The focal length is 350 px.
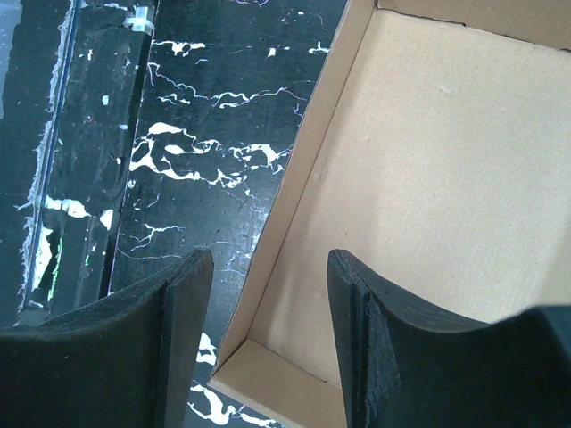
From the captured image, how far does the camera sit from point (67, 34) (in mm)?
283

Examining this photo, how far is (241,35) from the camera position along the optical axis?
256 mm

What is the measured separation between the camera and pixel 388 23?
23.6cm

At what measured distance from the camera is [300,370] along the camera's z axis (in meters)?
0.228

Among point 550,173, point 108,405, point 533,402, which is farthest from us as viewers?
point 550,173

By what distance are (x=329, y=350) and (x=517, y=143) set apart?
0.178m

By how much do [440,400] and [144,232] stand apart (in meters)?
0.243

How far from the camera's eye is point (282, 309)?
237mm

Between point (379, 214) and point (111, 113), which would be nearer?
point (379, 214)

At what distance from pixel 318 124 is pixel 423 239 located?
0.323 ft

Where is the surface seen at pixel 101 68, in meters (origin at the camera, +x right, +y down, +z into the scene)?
(-0.148, -0.119, 0.278)

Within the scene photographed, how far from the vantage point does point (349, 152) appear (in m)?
0.235

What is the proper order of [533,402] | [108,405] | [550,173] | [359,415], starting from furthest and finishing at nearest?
[550,173], [359,415], [108,405], [533,402]

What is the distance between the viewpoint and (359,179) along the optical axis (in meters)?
0.233

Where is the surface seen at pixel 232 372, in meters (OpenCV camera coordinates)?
(-0.029, 0.085, 0.191)

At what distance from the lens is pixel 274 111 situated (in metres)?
0.248

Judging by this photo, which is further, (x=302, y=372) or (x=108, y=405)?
(x=302, y=372)

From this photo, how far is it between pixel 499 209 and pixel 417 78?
3.92 inches

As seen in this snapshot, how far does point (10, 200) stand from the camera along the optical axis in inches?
11.00

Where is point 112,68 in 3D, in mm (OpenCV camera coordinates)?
(-138, -119, 276)

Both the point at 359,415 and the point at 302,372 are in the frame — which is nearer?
the point at 359,415

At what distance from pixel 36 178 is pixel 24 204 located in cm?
2.3

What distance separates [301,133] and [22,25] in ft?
0.910
